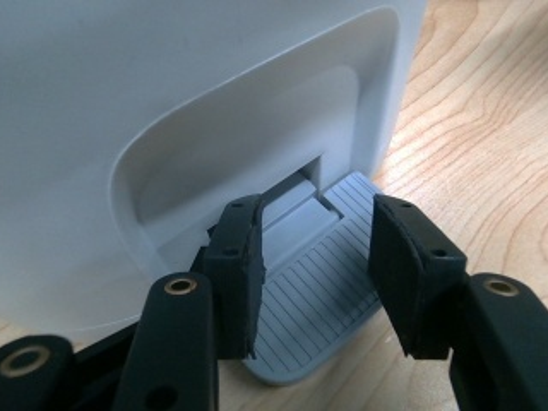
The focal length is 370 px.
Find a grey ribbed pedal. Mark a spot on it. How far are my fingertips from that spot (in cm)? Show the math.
Where the fingertips would meet: pixel (312, 230), depth ≈ 11.4 cm
Grey ribbed pedal: pixel (319, 295), depth ≈ 9.7 cm
Ahead = object depth - fingertip depth = 9.7 - 11.4 = -1.7 cm
Right of the fingertips ≈ 0.0 cm
Down from the fingertips ≈ 1.6 cm
Total distance = sqrt(ahead^2 + right^2 + down^2) = sqrt((-1.7)^2 + 0.0^2 + 1.6^2) = 2.3 cm
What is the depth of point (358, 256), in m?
0.102
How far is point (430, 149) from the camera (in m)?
0.153
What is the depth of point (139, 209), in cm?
7.5
